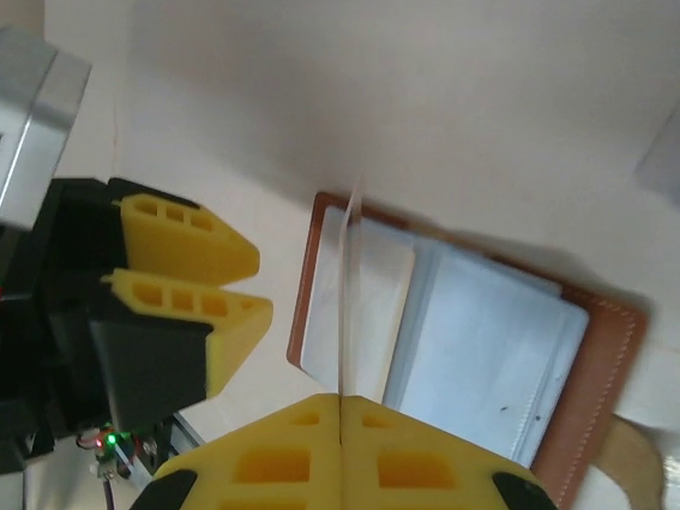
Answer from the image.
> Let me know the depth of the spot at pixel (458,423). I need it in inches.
7.7
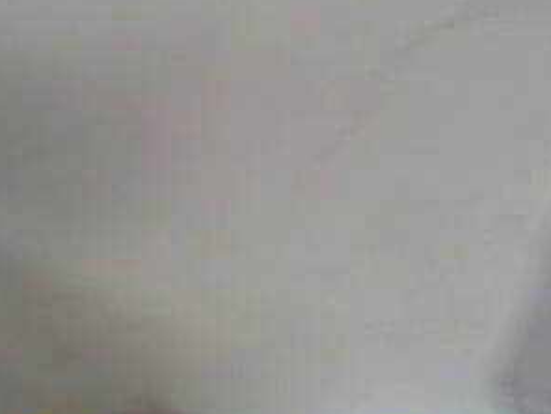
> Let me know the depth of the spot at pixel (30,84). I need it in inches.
11.9
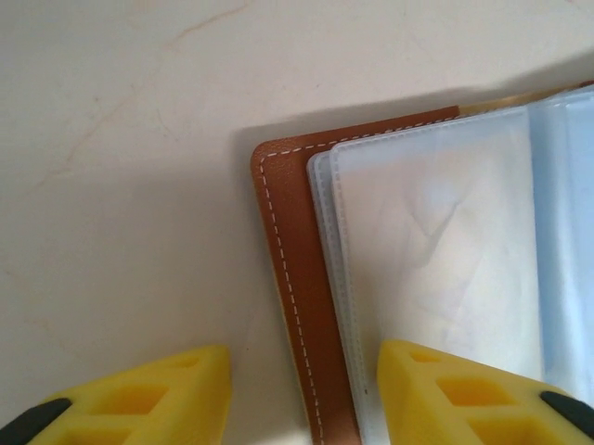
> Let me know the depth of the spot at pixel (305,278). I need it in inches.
3.6
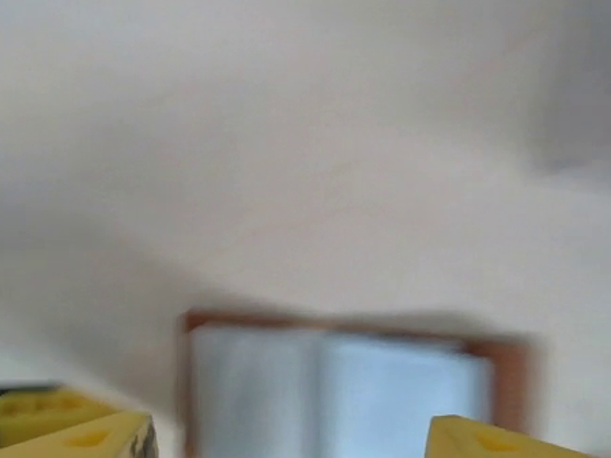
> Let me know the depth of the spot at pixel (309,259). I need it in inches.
9.4
